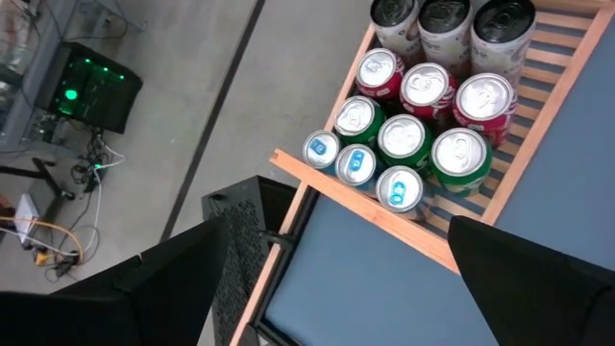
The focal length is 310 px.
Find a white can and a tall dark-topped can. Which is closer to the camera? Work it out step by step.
White can: at (394, 13), depth ≈ 37.0 cm
Tall dark-topped can: at (504, 19), depth ≈ 31.0 cm
Depths: 31.0 < 37.0
Closer: tall dark-topped can
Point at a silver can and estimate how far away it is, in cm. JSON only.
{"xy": [321, 145], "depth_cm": 39.7}
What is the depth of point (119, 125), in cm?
204.6
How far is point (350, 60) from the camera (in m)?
1.384
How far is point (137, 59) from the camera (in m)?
2.231
